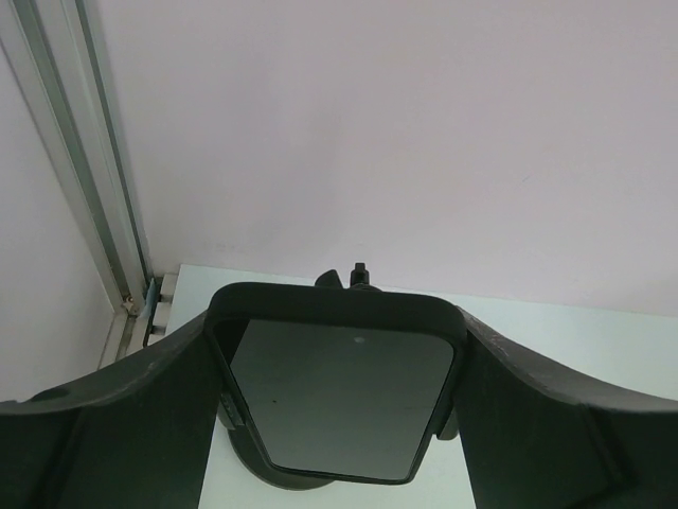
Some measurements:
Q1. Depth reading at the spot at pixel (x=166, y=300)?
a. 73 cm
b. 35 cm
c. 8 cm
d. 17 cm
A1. b. 35 cm

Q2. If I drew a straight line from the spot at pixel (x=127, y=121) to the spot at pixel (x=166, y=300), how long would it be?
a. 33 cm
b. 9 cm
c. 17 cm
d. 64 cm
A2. c. 17 cm

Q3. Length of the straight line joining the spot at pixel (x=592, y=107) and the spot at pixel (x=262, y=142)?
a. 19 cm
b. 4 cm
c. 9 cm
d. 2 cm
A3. a. 19 cm

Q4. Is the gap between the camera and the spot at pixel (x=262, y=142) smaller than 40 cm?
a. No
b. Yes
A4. b. Yes

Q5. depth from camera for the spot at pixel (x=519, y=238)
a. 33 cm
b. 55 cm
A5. a. 33 cm

